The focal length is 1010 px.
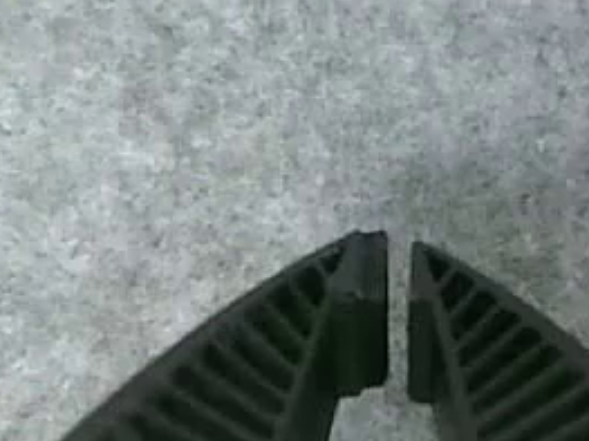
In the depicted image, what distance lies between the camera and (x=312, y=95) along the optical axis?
13.9cm

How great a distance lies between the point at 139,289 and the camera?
144 millimetres

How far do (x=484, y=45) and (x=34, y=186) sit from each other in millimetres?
65

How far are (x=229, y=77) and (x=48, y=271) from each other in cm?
3.6

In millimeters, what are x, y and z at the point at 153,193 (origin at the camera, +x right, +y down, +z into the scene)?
(-19, -4, 144)

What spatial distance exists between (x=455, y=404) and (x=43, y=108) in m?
0.075

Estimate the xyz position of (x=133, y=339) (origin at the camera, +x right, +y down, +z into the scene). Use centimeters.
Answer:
(-2.1, 1.6, 14.4)

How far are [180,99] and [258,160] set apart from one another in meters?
0.014

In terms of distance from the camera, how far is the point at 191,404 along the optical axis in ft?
0.336

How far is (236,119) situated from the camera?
0.141 meters

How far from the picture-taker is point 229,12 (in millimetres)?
141

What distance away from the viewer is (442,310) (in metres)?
0.115

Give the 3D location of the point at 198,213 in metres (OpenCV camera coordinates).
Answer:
(-0.013, -0.001, 0.142)

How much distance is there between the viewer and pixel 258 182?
0.141 m

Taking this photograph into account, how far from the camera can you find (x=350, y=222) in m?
0.138

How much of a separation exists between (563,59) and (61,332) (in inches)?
3.04

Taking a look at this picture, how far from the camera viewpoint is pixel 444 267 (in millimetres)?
122
